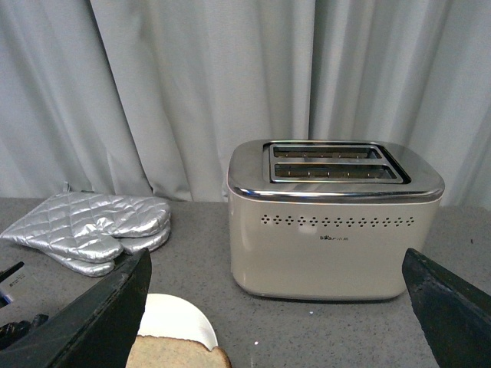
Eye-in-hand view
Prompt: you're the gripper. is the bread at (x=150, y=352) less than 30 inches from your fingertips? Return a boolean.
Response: true

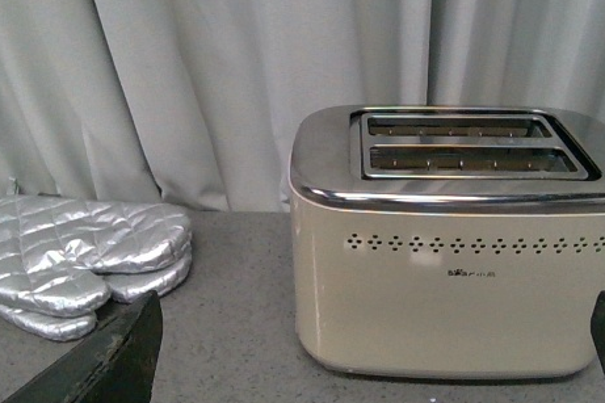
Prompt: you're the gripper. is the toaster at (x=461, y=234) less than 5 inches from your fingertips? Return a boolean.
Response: false

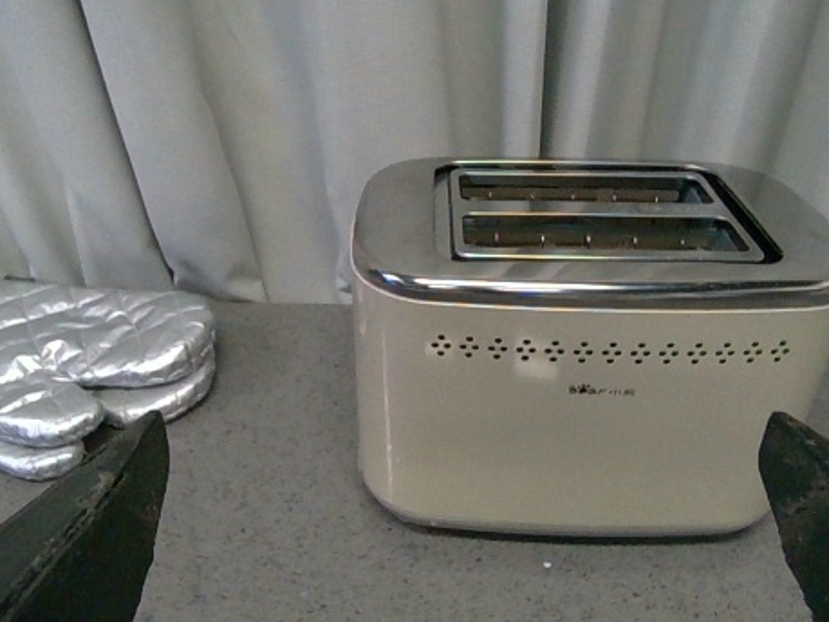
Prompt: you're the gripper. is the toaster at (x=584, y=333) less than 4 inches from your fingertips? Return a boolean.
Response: false

